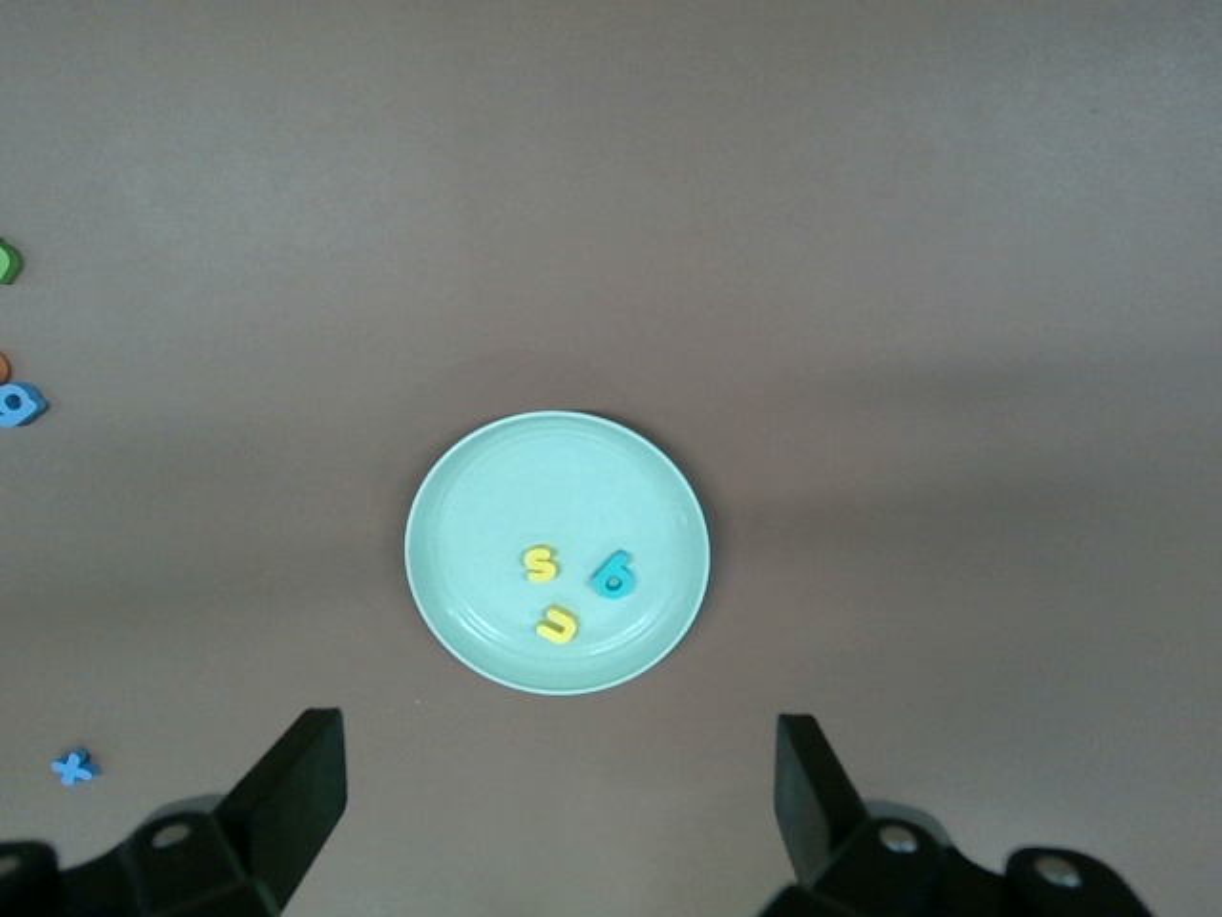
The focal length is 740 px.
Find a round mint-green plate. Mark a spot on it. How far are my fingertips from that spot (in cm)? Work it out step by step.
Where the fingertips would meet: at (567, 730), depth ≈ 16.4 cm
Round mint-green plate: at (579, 486), depth ≈ 48.7 cm
Ahead = object depth − fingertip depth = 48.7 − 16.4 = 32.3 cm
Right of the fingertips ≈ -1.3 cm
Down from the fingertips ≈ -4.4 cm
Total distance = √(ahead² + right² + down²) = √(32.3² + (-1.3)² + (-4.4)²) = 32.6 cm
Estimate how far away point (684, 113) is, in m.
0.430
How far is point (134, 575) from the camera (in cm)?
51.8
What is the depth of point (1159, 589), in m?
0.503
